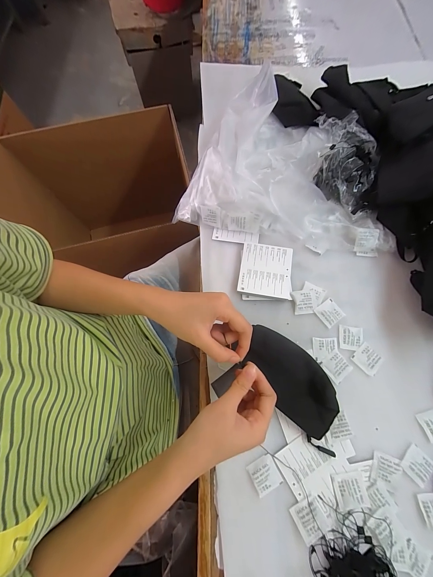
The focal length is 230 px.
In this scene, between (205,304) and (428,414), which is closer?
(205,304)

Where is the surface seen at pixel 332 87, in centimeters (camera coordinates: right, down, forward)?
(25.4, -44.1, 49.8)

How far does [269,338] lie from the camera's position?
1.151 feet

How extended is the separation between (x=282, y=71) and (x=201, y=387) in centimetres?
78.1

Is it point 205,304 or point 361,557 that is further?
point 361,557

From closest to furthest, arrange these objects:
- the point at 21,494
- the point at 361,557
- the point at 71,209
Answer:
the point at 21,494, the point at 361,557, the point at 71,209

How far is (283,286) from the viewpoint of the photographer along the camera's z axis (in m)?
0.397

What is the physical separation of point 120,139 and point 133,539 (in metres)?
1.014

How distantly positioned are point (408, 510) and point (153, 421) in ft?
1.224

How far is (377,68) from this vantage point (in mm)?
593

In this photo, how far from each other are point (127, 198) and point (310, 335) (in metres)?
1.052

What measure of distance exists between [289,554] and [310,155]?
641mm

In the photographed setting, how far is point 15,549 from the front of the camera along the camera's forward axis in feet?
0.527

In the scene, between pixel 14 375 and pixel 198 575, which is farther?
pixel 198 575

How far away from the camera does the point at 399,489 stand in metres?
0.315

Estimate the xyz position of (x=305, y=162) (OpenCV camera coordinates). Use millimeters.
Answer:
(171, -244, 437)

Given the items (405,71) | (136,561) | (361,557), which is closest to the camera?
(361,557)

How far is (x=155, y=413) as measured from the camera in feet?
1.209

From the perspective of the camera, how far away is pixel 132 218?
118.9 cm

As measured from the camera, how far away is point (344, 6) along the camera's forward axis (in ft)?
2.139

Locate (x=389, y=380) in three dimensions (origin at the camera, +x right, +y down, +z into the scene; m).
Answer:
(0.273, 0.145, 0.358)

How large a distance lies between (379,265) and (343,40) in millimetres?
689

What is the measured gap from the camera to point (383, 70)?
0.593 m
